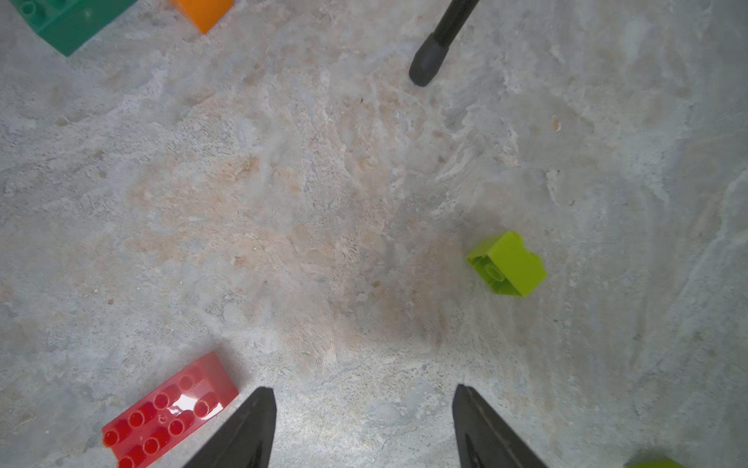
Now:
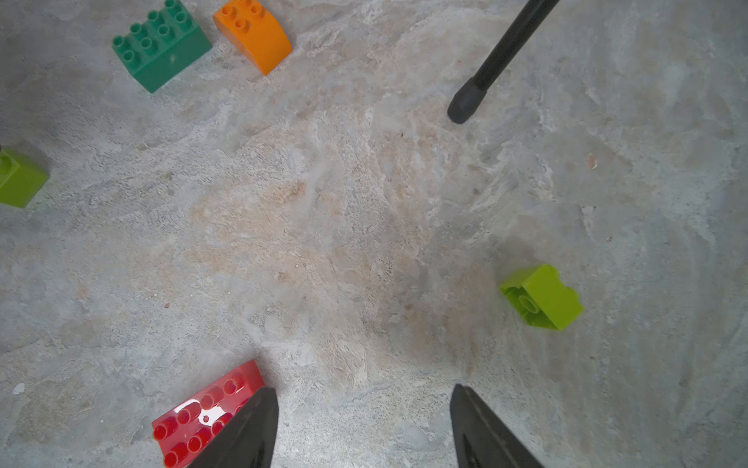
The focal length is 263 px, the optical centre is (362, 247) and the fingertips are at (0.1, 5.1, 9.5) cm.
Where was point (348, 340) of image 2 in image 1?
[315, 323]
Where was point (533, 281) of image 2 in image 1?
[498, 249]
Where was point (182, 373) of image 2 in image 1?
[135, 372]
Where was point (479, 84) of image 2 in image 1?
[440, 40]
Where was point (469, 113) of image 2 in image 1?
[431, 74]
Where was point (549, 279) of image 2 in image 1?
[514, 246]
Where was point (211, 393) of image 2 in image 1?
[165, 391]
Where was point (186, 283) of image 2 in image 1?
[130, 275]
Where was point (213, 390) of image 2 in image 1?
[168, 387]
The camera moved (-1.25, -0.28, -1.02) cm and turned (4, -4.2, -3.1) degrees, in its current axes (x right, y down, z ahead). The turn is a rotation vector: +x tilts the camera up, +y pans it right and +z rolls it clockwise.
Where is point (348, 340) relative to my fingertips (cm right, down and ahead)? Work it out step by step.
Match in image 1: (315, 323)
Lens distortion: small
With the camera's turn undone = (315, 323) rotated by (-4, 4.2, 3.1) degrees = (329, 340)
Shift in x = 329 - 348 = -19 px
Pixels from centre = 329 - 362 = -33 px
Depth = (focal length × move right - pixels from centre × move ahead) / shift = (263 × (-1.25) - (-33) × (-1.02)) / (-19) = (-328.75 - 33.66) / (-19) = -362.41 / (-19) = 19.1 cm
Right of the camera ≈ -1.0 cm
Down from the camera ≈ 6.3 cm
From the fingertips = (right, down, depth) - fingertips = (-1.0, 6.3, 19.1) - (0.1, 5.1, 9.5) = (-1.1, 1.2, 9.6) cm
Would closing now pinch that exact spot? no
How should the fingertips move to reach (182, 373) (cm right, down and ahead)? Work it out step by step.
Match in image 1: (135, 372)
Lens distortion: small
With the camera's turn undone = (135, 372) rotated by (-4, 4.2, 3.1) degrees = (153, 375)
Shift in x = 153 - 182 = -29 px
Pixels from centre = 153 - 362 = -209 px
Depth = (focal length × move right - pixels from centre × move ahead) / shift = (263 × (-1.25) - (-209) × (-1.02)) / (-29) = (-328.75 - 213.18) / (-29) = -541.93 / (-29) = 18.7 cm
Right of the camera ≈ -12.8 cm
Down from the camera ≈ 8.3 cm
From the fingertips = (right, down, depth) - fingertips = (-12.8, 8.3, 18.7) - (0.1, 5.1, 9.5) = (-12.9, 3.2, 9.2) cm
Would closing now pinch that exact spot? no
